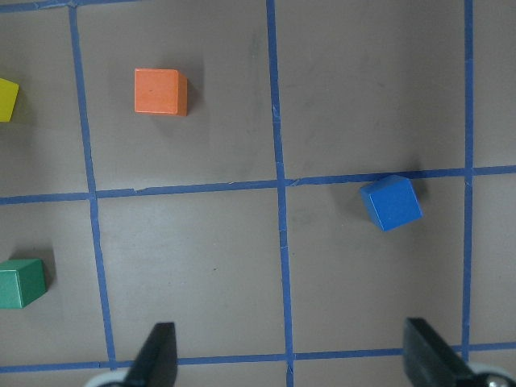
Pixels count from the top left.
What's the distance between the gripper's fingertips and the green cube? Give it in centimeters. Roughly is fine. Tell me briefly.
Something like 43 centimeters.

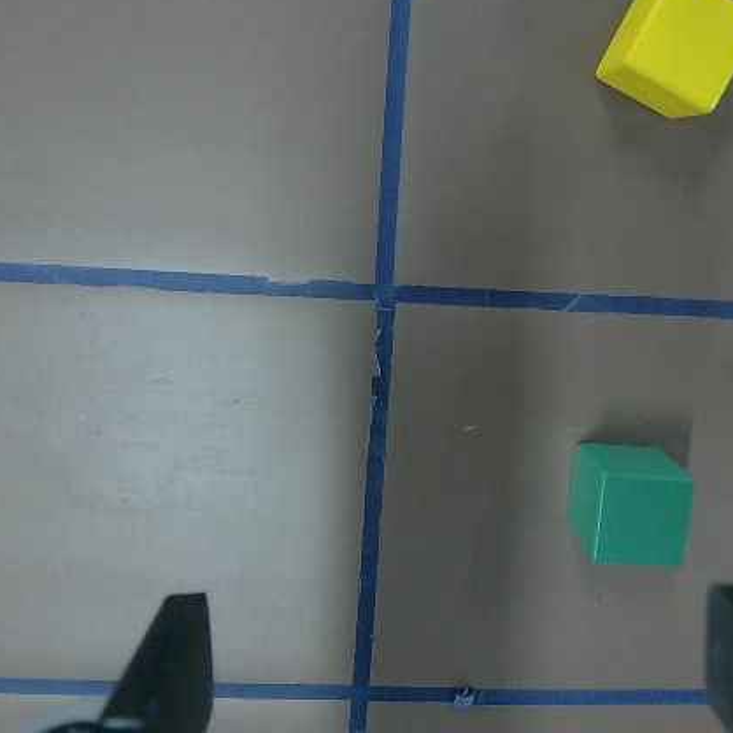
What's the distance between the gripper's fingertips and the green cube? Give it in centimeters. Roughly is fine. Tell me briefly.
Something like 28 centimeters.

